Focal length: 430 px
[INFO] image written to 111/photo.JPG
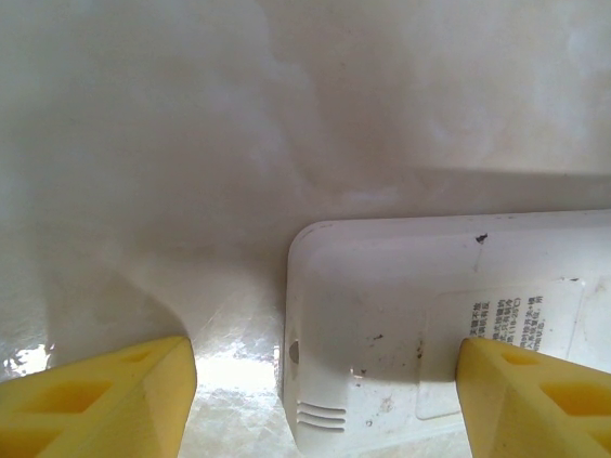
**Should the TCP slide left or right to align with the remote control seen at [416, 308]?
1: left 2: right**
2

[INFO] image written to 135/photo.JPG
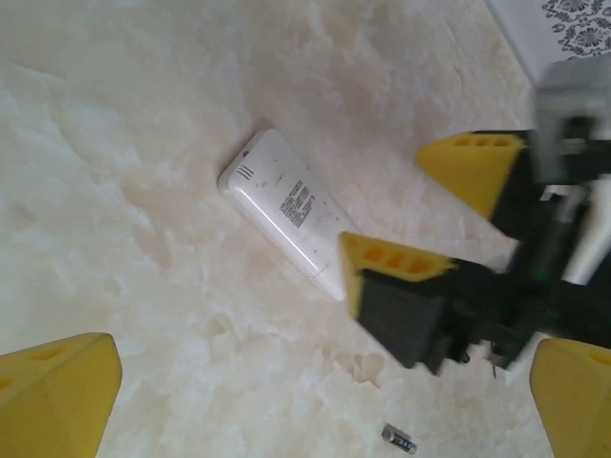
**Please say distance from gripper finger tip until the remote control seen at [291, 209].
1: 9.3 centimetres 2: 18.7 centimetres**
2

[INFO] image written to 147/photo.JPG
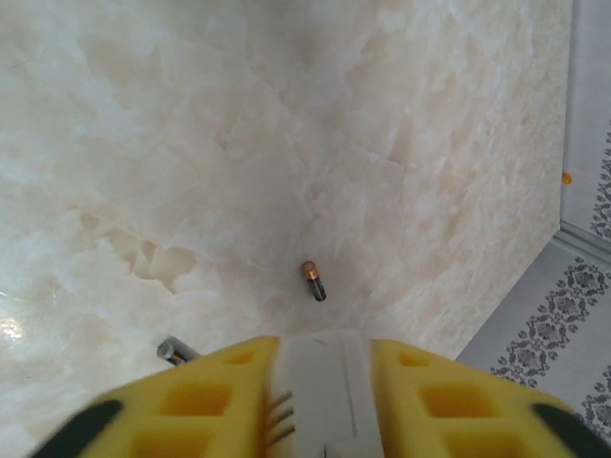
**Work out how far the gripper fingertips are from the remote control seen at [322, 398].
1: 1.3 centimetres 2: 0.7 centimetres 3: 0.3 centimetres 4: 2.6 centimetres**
4

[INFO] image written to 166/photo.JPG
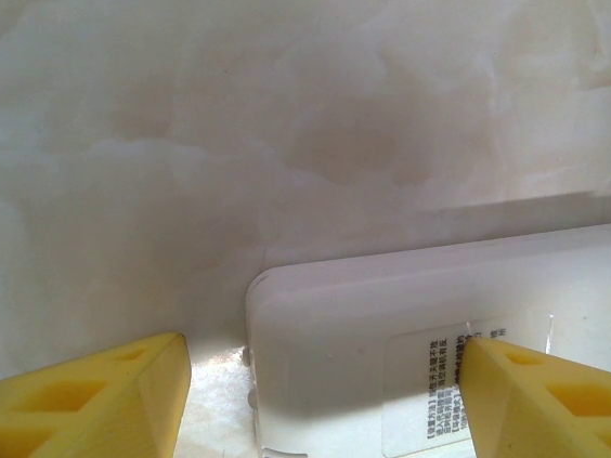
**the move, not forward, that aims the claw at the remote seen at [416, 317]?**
right: 1.9 centimetres, up: 1.2 centimetres

